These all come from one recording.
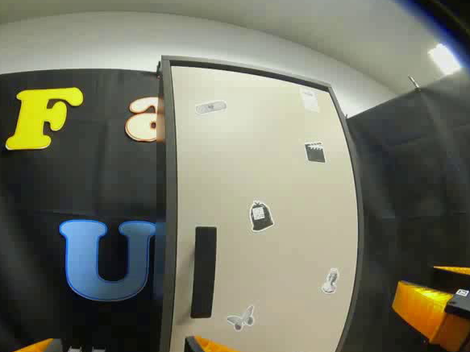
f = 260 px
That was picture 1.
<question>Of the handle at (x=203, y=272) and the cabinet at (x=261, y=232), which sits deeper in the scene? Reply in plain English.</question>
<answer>The cabinet is the farther one.</answer>
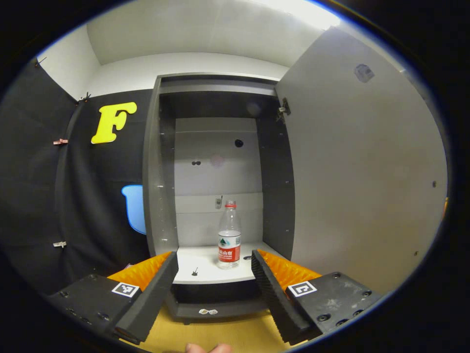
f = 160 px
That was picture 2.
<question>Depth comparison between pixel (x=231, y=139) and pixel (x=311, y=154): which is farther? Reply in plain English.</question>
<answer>Pixel (x=231, y=139), I'd say.</answer>
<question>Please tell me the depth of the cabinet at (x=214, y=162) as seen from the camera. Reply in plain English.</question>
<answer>About 66.1cm from the camera.</answer>
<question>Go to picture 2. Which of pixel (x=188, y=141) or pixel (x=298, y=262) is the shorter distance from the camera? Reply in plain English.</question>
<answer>Pixel (x=298, y=262), I think.</answer>
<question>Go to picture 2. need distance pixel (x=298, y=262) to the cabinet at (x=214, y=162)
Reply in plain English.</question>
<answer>Close to 52.8cm.</answer>
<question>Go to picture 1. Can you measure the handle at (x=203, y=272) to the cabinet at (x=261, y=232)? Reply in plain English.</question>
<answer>roughly 12.2cm</answer>
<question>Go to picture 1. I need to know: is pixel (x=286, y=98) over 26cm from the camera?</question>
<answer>yep</answer>
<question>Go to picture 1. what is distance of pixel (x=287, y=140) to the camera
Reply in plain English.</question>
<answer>Close to 48.3cm.</answer>
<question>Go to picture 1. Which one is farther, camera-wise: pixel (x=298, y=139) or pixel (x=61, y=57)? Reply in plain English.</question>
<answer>Pixel (x=61, y=57) is the more distant one.</answer>
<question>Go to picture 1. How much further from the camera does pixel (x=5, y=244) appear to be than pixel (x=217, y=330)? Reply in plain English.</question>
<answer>23.7cm farther.</answer>
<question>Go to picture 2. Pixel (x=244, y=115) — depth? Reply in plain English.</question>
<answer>Its depth is about 68.0cm.</answer>
